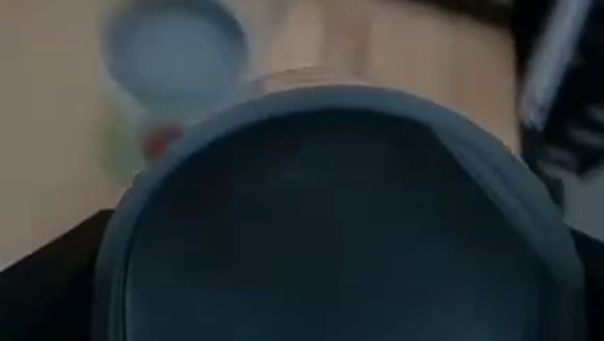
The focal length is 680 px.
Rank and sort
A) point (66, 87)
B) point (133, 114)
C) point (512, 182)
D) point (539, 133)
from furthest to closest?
point (539, 133) → point (66, 87) → point (133, 114) → point (512, 182)

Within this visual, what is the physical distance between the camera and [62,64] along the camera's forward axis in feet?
1.18

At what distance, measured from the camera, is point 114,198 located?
33.4cm

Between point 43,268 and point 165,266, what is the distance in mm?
17

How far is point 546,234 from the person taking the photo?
9.2 cm

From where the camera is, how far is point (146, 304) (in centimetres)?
9.4

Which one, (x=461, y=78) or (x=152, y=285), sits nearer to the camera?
(x=152, y=285)

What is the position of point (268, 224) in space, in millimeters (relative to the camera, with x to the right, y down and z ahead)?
(-5, 7, 94)

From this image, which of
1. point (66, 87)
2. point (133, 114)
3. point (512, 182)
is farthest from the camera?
point (66, 87)

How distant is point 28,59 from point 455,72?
408mm

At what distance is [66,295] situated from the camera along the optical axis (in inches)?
3.03

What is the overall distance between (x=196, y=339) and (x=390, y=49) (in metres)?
0.56

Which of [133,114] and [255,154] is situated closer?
[255,154]

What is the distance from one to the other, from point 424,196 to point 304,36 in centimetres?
53.2

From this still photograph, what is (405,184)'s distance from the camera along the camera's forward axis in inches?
3.66

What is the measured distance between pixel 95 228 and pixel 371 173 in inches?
1.59

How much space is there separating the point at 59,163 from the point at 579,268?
0.29m

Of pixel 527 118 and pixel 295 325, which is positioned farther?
pixel 527 118

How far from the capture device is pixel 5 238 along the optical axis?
31.0cm

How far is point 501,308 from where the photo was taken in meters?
0.10

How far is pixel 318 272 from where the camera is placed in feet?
0.31

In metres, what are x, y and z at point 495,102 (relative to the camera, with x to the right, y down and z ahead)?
(0.179, -0.064, 0.638)

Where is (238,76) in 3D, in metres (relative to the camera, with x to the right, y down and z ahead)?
(-0.028, -0.041, 0.297)
